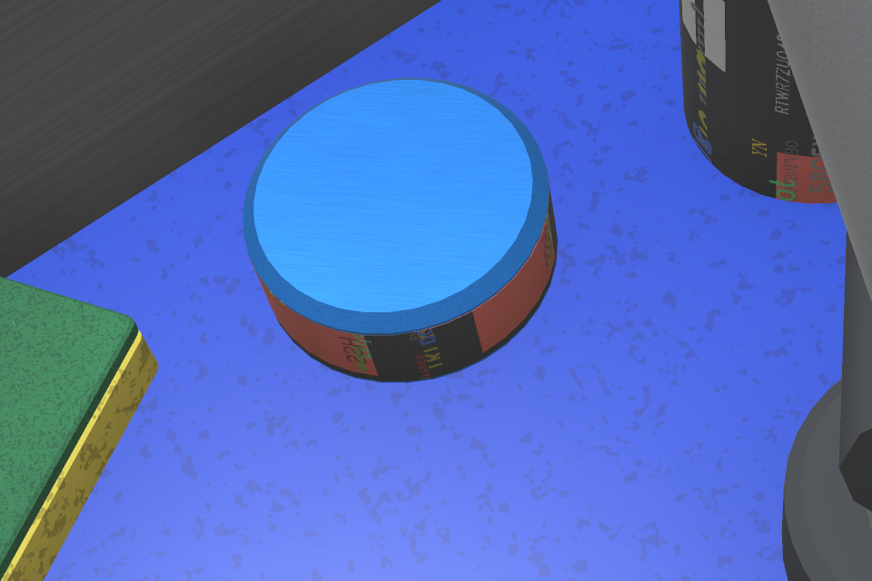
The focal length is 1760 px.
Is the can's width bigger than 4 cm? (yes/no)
Yes
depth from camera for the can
47.2 cm
